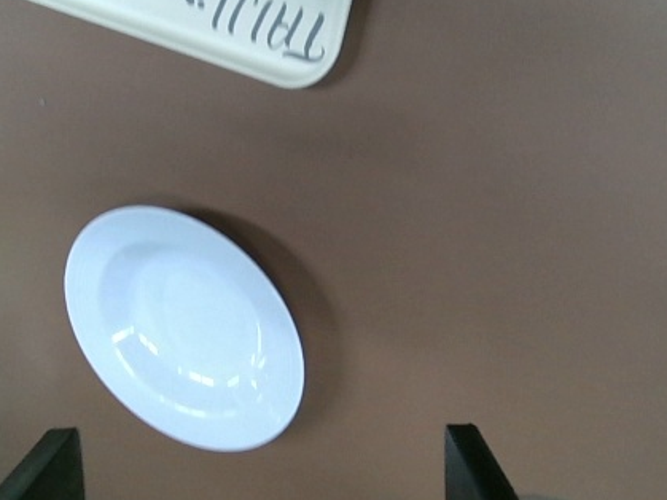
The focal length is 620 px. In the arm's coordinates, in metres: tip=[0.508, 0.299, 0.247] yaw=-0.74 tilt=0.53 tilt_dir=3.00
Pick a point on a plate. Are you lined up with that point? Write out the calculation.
Plate: pixel (183, 327)
Going straight down, the gripper lands at: (462, 160)
Gap right in the image ~ -0.211 m
Gap up in the image ~ -0.167 m
Image right, in the arm's axes = (cos(yaw), sin(yaw)) = (cos(-0.74), sin(-0.74)) = (0.738, -0.674)
Image up, in the arm's axes = (-sin(yaw), cos(yaw)) = (0.674, 0.738)
Move = gap right * image right + gap up * image up = -0.211 * (0.738, -0.674) + (-0.167) * (0.674, 0.738) = (-0.268, 0.019) m
New position = tip + move = (0.508, 0.299) + (-0.268, 0.019) = (0.240, 0.318) m
Distance to move = sqrt((-0.268)**2 + 0.019**2) = 0.269 m
Lined up (within 0.02 m)? 0.269 >= 0.02, so no
